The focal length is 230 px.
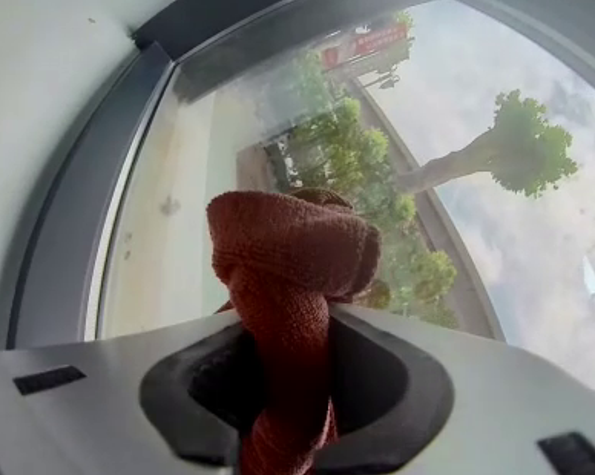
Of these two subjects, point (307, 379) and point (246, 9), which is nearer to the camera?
point (307, 379)

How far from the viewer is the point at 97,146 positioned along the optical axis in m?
0.244

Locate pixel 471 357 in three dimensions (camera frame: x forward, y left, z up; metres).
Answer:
(0.056, -0.048, -0.036)

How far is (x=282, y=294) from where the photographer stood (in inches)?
3.25

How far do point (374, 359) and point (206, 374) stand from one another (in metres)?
0.052

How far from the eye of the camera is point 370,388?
0.074 metres

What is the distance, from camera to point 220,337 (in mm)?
77

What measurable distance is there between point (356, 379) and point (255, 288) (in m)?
0.050

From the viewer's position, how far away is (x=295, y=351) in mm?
83

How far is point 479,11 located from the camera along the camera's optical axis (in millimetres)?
176

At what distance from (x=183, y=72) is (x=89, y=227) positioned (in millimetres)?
483

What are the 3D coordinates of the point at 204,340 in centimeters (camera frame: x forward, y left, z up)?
(7.4, 3.0, -3.5)

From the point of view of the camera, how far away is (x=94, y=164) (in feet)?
0.783

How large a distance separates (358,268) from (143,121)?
43.7cm

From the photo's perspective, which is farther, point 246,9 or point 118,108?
point 246,9

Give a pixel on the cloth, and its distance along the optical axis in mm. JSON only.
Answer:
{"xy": [289, 261], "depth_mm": 82}

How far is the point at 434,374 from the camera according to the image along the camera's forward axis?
5.4cm

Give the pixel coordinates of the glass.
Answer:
(457, 184)

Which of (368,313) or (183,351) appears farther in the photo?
(368,313)
